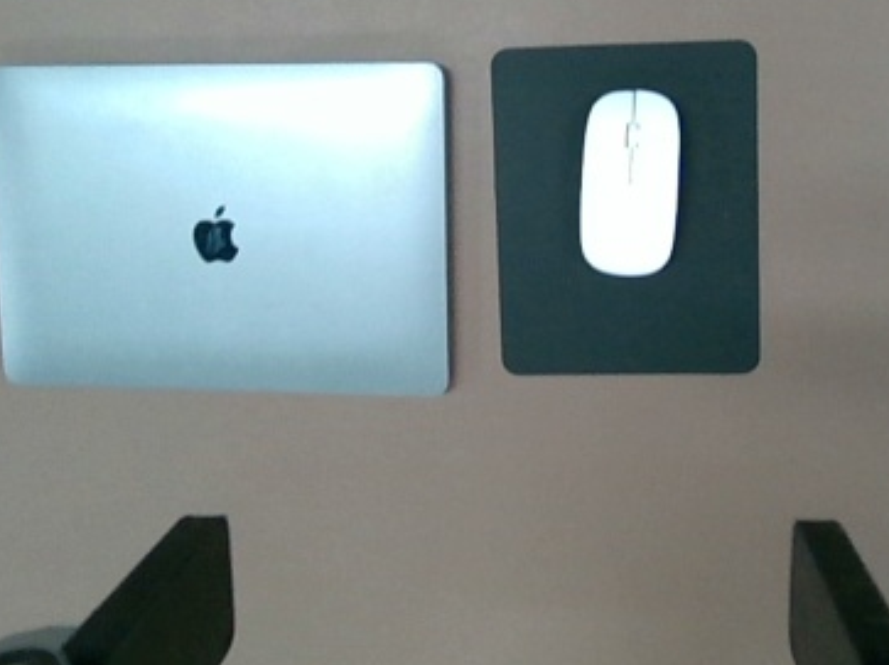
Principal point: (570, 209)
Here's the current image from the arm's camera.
Query: how far is the white mouse from the camera along each axis (x right, y down, z forward)? give three numbers in cm.
Result: [4.1, -4.7, 57.7]
Query: Roughly where is the laptop relative to the camera, in cm? Use x right, y down, z forward for the axes and give x, y, z.
Result: [-22.9, 1.0, 61.2]
